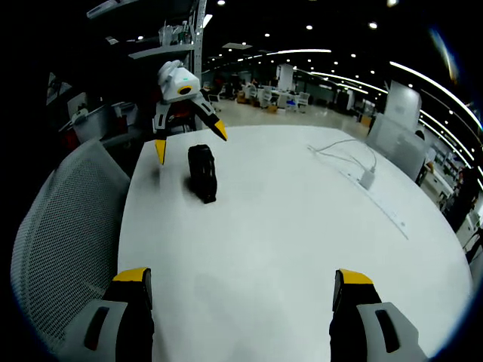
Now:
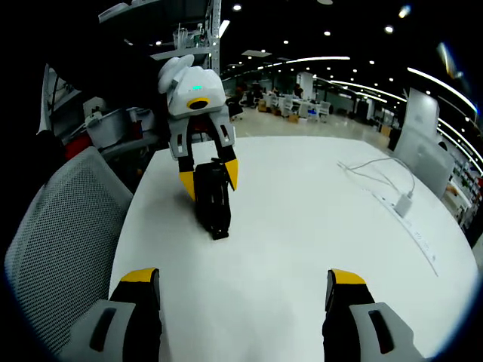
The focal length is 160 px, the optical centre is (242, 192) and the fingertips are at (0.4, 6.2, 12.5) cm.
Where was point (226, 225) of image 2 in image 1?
[214, 191]
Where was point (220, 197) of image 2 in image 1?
[209, 169]
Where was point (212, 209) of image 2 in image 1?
[203, 178]
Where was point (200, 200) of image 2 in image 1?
[193, 173]
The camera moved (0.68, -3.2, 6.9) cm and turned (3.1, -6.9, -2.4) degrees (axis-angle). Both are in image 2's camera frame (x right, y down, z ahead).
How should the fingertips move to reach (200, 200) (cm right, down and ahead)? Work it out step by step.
Same point in image 1: (193, 173)
Lens distortion: too large to triangulate
Depth ≈ 22.3 cm
Right of the camera ≈ -6.1 cm
Down from the camera ≈ 1.1 cm
Offset = (right, down, depth) - fingertips = (-6.1, 1.1, 22.3) - (0.4, 6.2, 12.5) = (-6.5, -5.1, 9.8) cm
Is that point where the fingertips would close? no
